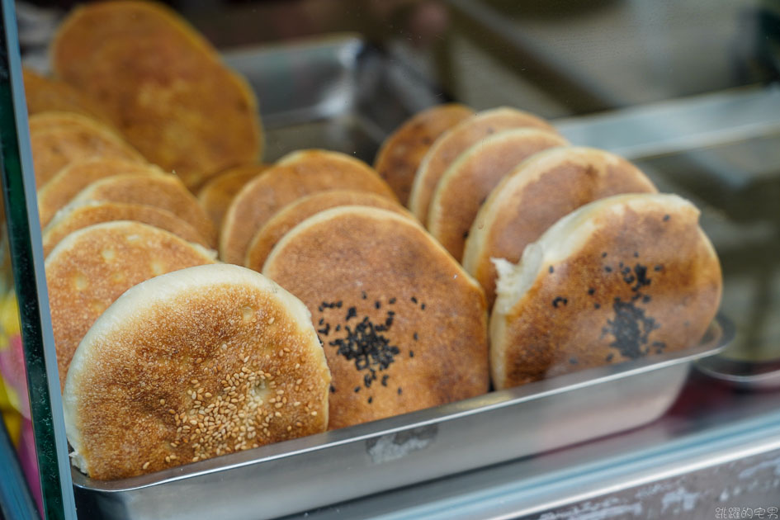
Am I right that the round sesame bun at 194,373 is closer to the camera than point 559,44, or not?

Yes.

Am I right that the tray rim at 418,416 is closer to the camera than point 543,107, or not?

Yes.

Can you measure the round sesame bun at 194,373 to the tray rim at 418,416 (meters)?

Roughly 0.097 meters.

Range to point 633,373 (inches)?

Roughly 20.8 inches.

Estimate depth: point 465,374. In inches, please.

Roughly 21.6 inches.

